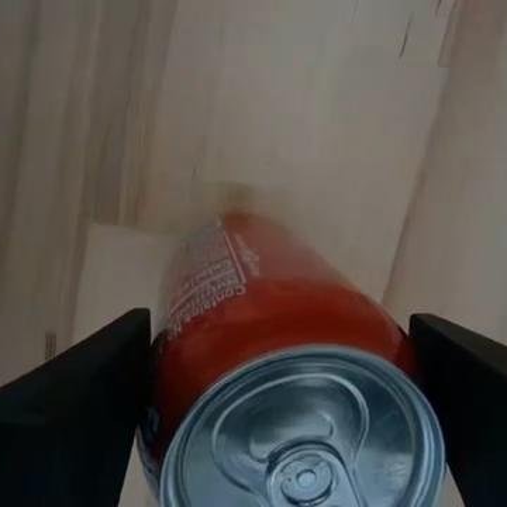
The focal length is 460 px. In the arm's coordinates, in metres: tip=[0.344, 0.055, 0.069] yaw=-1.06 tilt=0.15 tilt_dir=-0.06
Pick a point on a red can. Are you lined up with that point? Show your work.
Red can: pixel (276, 368)
Spot straight below the gripper: (292, 337)
Gap right in the picture ≈ -0.008 m
Gap up in the picture ≈ 0.006 m, ignoring height (the point only appears below the landing spot because of the viewpoint)
Picture right, in the arm's axes = (cos(yaw), sin(yaw)) = (cos(-1.06), sin(-1.06)) = (0.489, -0.872)
Picture up, in the arm's axes = (-sin(yaw), cos(yaw)) = (0.872, 0.489)
Move = gap right × picture right + gap up × picture up = -0.008 × (0.489, -0.872) + 0.006 × (0.872, 0.489) = (0.001, 0.010) m
Goal = tip + move = (0.344, 0.055) + (0.001, 0.010) = (0.345, 0.065) m
Distance to move = √(0.001² + 0.010²) = 0.010 m
Lined up (within 0.02 m)? 0.010 < 0.02, so yes
